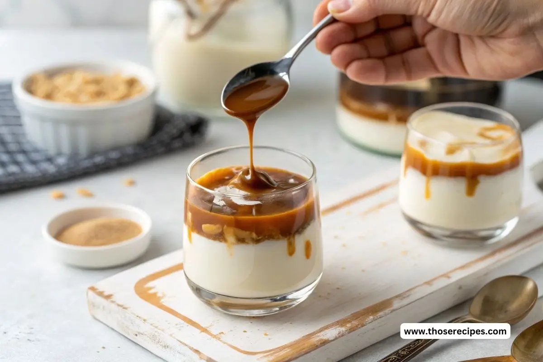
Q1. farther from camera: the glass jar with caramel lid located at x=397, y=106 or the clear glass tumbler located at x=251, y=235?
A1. The glass jar with caramel lid.

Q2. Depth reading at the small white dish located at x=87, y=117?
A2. ~30.3 in.

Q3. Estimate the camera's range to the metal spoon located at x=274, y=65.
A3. ~24.3 in.

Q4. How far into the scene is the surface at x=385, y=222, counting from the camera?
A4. ~26.2 in.

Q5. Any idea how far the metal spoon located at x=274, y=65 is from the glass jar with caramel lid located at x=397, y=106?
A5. ~6.9 in.

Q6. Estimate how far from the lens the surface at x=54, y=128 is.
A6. ~30.6 in.

